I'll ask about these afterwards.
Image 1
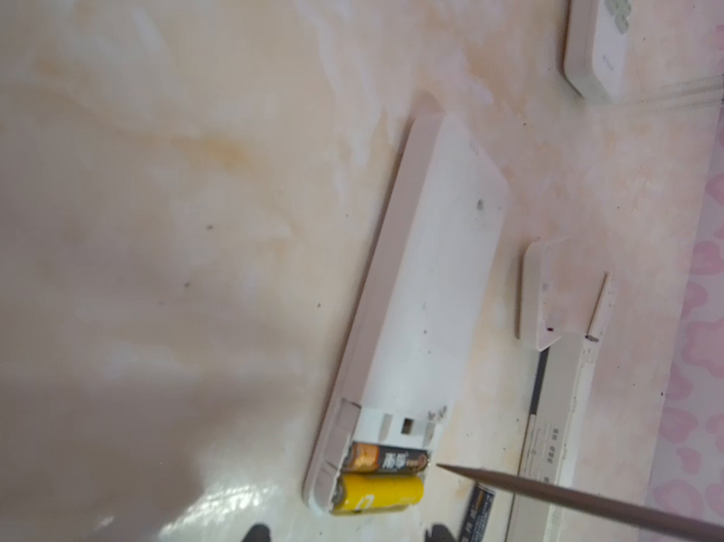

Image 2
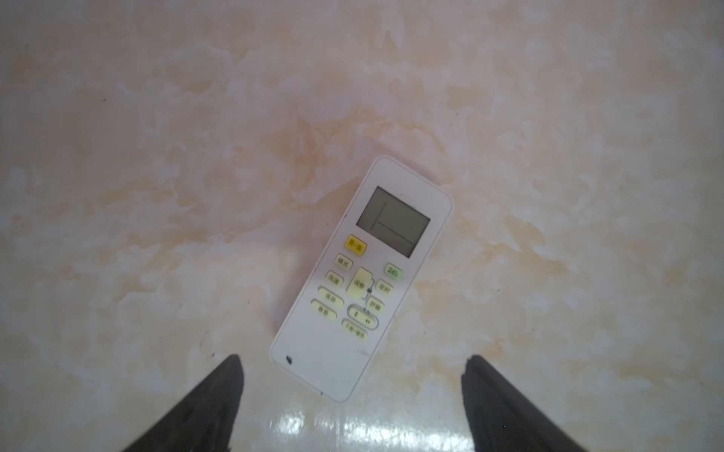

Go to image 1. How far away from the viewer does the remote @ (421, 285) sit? 12.8 centimeters or so.
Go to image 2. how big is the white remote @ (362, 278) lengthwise About 12.9 centimeters.
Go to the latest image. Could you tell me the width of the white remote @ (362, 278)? 5.3 centimeters wide.
